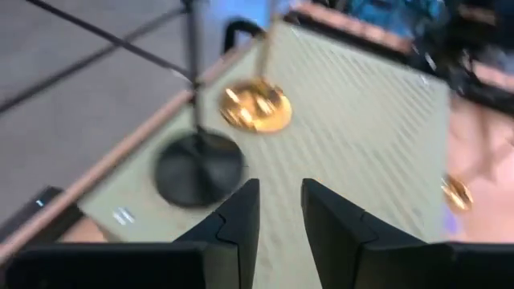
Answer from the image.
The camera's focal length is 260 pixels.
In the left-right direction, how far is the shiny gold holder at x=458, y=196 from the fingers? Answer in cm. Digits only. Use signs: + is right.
30.3
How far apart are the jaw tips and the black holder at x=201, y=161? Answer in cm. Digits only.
12.0
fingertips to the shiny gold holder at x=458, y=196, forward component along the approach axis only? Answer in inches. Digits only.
10.2
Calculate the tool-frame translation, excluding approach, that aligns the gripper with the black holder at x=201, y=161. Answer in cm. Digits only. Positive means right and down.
-5.8, 2.9
